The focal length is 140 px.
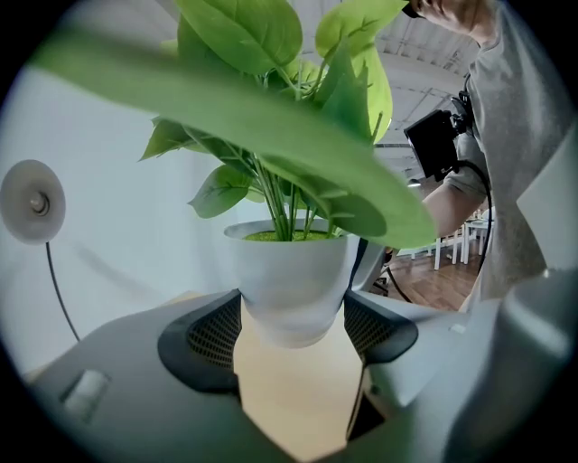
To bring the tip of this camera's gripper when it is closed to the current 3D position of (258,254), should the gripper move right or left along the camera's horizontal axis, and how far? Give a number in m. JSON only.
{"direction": "left", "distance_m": 0.023}

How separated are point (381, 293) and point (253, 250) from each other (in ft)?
6.78

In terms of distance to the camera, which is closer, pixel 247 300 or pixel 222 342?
pixel 222 342

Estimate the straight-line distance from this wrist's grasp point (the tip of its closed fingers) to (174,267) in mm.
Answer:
823

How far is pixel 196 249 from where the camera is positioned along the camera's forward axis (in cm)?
77.2

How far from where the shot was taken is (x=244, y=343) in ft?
1.03

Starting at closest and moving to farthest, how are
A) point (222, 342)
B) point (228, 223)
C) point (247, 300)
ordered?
point (222, 342)
point (247, 300)
point (228, 223)

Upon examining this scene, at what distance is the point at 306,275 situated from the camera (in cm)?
6.3

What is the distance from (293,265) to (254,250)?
19 mm

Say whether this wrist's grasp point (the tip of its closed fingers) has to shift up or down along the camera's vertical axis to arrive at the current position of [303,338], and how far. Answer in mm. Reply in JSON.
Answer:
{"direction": "down", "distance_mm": 23}

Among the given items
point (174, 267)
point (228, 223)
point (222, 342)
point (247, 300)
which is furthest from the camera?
point (228, 223)

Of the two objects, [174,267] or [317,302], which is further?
[174,267]

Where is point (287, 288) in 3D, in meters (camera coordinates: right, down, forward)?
(-0.002, 0.030, 0.066)

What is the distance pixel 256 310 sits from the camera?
0.08 meters

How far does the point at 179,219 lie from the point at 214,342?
2.895 feet

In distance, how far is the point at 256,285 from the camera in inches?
2.70

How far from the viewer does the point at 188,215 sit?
0.74 meters

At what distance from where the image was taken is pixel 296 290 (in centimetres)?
6.6

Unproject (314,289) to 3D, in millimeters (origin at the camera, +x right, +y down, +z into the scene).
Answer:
(12, 31, 67)

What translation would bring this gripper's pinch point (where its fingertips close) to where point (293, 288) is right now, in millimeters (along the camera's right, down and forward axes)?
(-7, -24, -45)

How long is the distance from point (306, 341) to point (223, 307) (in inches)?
2.59

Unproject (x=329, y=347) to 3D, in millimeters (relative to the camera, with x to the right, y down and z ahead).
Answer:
(100, 306, 281)

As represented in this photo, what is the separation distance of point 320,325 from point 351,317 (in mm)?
22

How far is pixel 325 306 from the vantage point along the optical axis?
7.4 cm

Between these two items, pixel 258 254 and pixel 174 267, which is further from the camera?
pixel 174 267

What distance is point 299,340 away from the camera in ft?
0.26
